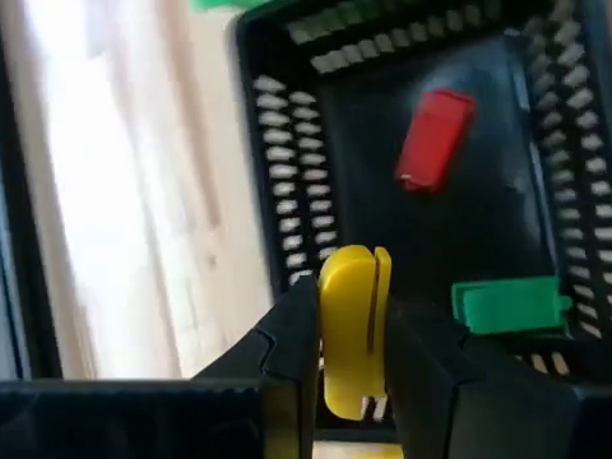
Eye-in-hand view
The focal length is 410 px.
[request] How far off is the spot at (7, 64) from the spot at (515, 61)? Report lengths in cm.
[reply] 30.5 centimeters
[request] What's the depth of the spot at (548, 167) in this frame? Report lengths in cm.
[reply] 15.3 centimeters
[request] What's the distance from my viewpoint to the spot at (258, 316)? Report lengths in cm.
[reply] 21.0 centimeters
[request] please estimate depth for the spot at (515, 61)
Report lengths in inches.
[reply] 6.3 inches
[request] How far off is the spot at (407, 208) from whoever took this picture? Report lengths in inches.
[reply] 7.1 inches
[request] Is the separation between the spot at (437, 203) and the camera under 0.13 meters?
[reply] No
